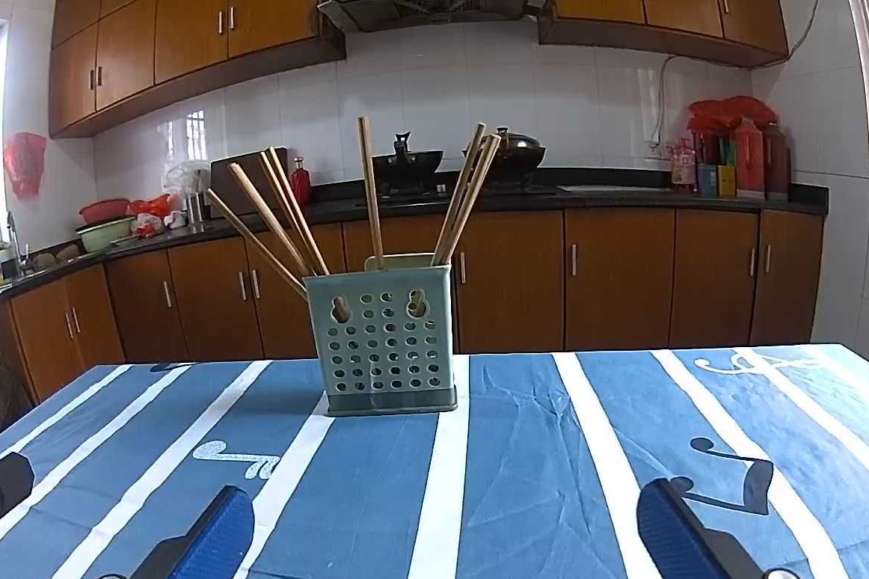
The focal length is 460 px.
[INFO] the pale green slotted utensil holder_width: 4.9 in
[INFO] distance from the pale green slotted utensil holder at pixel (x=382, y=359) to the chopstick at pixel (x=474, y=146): 8.1 in
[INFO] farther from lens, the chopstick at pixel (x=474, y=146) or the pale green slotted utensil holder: The pale green slotted utensil holder
